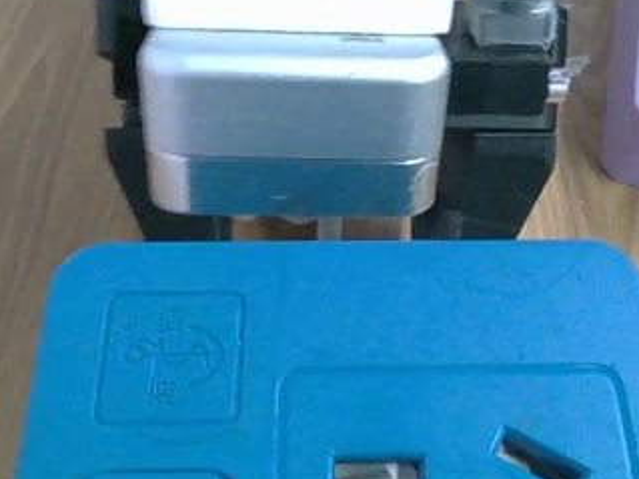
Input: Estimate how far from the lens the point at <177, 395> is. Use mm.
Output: 72 mm.
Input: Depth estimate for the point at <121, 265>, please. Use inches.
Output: 3.1 in.
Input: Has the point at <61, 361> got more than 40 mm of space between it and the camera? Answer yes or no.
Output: Yes.
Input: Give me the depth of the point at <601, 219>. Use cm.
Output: 26.2 cm.
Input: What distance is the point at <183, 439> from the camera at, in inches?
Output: 2.8 in.
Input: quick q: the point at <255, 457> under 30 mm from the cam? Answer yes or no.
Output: No.
